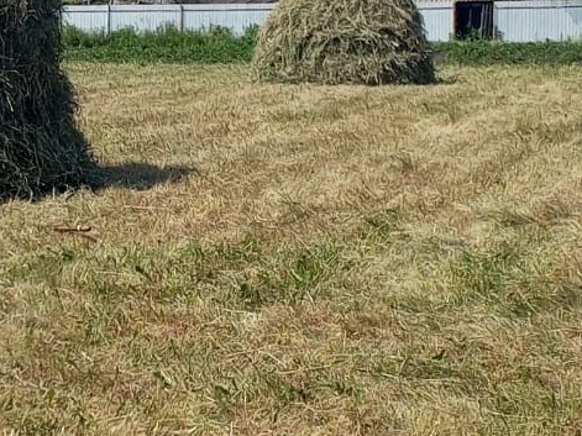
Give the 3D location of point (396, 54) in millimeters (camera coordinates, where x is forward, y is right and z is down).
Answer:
(21737, 1772, -2761)

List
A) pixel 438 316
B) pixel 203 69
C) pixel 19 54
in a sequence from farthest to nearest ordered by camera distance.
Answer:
pixel 203 69
pixel 19 54
pixel 438 316

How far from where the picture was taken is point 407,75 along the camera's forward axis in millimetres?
21961

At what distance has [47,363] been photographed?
5.64 m

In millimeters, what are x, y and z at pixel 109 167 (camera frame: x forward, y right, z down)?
(11655, -1668, -465)

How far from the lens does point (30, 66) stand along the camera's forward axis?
32.3 feet

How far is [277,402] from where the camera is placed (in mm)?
5255

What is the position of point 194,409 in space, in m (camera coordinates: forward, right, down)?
(5.11, -0.39, 0.77)

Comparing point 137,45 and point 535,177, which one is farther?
point 137,45

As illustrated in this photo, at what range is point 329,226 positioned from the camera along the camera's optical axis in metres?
8.91

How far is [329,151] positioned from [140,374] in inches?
303

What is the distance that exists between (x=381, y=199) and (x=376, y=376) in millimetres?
4573

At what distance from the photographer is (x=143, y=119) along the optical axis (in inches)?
620

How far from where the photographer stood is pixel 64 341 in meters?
5.99

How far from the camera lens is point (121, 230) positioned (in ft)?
28.3

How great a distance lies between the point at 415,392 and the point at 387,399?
0.15 meters

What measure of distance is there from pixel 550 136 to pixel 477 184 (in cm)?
355

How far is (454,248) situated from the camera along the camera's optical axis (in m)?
8.20

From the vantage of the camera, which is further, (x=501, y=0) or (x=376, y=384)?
(x=501, y=0)

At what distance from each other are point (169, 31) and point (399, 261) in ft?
88.6

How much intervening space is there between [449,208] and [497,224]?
0.75 meters

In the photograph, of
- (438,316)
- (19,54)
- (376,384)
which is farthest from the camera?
(19,54)

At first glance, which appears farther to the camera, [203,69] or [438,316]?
[203,69]
